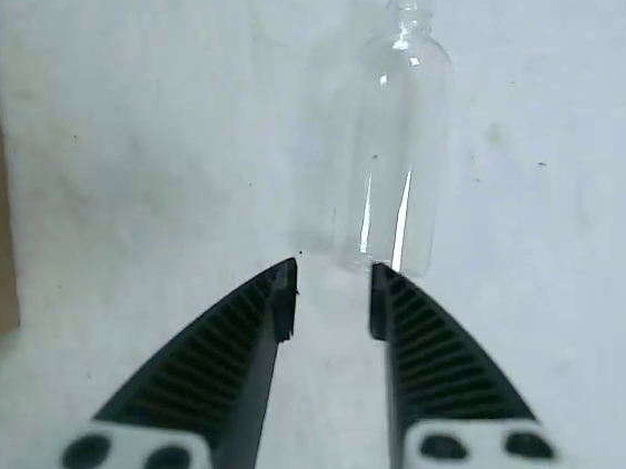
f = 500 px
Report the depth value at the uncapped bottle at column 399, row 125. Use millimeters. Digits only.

225

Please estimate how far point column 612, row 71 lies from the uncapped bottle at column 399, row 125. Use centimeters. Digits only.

10.1

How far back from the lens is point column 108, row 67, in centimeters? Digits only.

22.1

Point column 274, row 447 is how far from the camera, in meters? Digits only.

0.237

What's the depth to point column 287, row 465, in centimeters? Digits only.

23.8

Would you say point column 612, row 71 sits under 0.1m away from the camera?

No.

